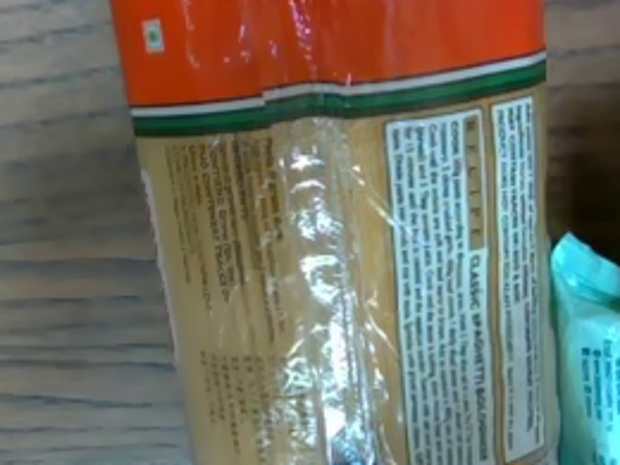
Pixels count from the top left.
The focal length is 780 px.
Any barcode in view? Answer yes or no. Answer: no
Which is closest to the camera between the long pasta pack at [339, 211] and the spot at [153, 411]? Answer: the long pasta pack at [339, 211]
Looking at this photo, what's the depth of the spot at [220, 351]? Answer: 15.4 centimetres
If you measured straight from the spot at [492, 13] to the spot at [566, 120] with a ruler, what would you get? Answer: 5.1 centimetres
